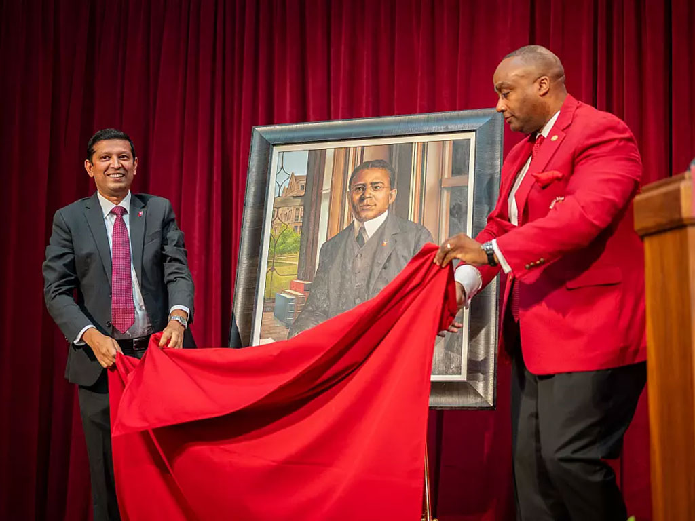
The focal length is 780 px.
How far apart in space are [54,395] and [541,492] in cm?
282

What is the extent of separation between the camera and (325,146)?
10.9 feet

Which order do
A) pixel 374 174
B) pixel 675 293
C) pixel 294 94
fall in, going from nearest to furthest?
pixel 675 293 < pixel 374 174 < pixel 294 94

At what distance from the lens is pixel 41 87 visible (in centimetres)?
434

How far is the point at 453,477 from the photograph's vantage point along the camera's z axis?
354 cm

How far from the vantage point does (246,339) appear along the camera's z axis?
3127 millimetres

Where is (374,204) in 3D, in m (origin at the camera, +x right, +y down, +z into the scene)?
(0.11, -0.23, 3.16)

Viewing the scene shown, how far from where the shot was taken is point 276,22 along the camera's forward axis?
13.4 feet

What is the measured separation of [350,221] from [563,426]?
131 cm

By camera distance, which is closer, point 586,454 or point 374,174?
point 586,454

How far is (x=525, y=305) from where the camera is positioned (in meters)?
2.35

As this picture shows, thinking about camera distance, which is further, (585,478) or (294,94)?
(294,94)

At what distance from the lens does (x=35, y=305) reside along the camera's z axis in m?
4.21

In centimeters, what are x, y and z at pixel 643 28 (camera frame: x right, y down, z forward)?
(129, -101, 343)

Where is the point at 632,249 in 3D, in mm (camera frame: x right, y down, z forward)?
(811, -30, 2229)

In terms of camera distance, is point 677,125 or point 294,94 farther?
point 294,94

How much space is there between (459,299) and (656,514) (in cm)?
113

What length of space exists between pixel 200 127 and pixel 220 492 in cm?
225

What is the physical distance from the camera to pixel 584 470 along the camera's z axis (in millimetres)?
2127

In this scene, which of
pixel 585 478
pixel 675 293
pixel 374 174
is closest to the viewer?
pixel 675 293

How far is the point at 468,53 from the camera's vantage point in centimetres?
371

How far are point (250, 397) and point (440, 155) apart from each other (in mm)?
1281

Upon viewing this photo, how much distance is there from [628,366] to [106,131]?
220 cm
